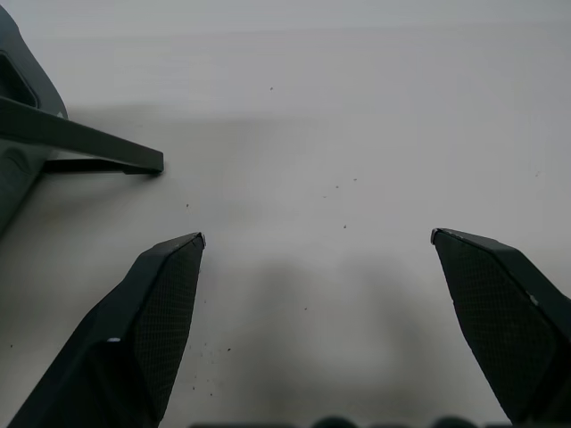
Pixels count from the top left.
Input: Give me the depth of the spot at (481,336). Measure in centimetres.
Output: about 7.8 cm
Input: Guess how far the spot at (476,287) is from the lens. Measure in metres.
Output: about 0.079 m
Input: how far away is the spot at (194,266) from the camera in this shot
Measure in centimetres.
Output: about 9.5 cm
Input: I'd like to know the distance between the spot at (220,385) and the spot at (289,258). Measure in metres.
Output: about 0.051 m
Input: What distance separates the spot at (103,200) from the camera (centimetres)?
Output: about 16.0 cm
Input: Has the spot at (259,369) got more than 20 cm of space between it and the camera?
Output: nope
